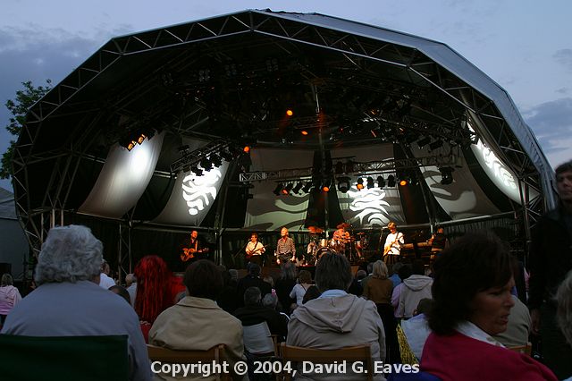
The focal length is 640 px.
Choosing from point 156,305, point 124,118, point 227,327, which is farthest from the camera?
point 124,118

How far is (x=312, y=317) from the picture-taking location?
3.87 meters

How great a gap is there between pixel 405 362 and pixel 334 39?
9673 millimetres

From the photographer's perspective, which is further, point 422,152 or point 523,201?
point 422,152

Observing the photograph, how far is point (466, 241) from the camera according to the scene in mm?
2045

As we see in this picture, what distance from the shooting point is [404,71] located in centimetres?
1384

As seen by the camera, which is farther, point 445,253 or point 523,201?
point 523,201

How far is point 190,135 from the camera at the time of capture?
736 inches

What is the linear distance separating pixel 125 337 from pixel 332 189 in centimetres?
1986

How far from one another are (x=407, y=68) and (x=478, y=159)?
5.50 meters

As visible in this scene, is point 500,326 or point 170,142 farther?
point 170,142

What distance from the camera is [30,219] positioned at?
577 inches

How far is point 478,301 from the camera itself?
2021 millimetres

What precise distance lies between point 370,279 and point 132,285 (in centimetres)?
350

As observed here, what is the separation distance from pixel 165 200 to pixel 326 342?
51.4 feet

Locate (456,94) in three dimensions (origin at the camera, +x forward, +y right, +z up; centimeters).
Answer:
(1302, 346, 195)

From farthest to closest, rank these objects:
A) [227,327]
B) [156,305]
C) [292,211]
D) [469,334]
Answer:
1. [292,211]
2. [156,305]
3. [227,327]
4. [469,334]

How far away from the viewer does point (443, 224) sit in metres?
20.7

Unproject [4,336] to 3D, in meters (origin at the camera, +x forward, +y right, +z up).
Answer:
(2.07, -0.91, -0.47)

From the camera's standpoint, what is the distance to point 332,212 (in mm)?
22094

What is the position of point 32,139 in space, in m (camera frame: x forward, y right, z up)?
(13.96, -5.52, 1.10)

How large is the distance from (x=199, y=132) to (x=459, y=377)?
57.0 ft

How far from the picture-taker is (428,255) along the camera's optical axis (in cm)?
1838
